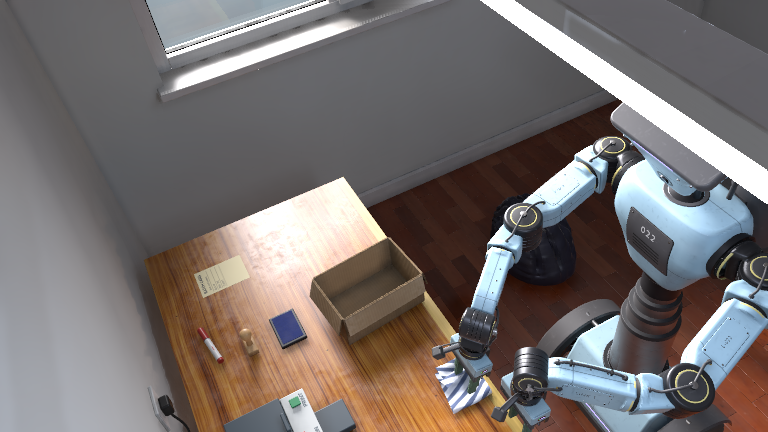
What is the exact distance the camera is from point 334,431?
1.55 metres

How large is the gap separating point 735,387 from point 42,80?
8.368 feet

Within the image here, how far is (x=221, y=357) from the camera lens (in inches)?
68.65

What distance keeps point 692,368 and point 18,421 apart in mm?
1143

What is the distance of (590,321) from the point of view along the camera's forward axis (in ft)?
7.15

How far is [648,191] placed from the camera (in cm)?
150.8

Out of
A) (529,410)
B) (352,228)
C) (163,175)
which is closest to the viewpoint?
(529,410)

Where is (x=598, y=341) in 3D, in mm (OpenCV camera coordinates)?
(698, 409, 2107)

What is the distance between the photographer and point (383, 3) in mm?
2562

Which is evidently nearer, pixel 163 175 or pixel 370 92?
pixel 163 175

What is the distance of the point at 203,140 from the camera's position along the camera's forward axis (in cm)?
252.3

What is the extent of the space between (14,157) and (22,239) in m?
0.26

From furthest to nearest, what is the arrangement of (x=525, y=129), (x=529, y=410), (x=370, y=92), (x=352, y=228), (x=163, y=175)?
(x=525, y=129) > (x=370, y=92) > (x=163, y=175) > (x=352, y=228) > (x=529, y=410)

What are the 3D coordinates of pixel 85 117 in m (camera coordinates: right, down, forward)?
(-1.037, -0.342, 2.248)

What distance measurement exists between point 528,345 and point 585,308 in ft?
1.32

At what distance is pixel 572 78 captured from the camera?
329.7cm

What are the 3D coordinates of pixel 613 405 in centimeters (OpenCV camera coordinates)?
(45.0, 37.2, 126.9)

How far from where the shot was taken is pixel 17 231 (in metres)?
1.02

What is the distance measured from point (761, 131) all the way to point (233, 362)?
1531 millimetres

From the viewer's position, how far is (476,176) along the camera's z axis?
3.24 meters

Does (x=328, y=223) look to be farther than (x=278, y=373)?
Yes

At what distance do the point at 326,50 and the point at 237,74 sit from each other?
1.246 ft

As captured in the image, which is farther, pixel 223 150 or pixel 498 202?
pixel 498 202
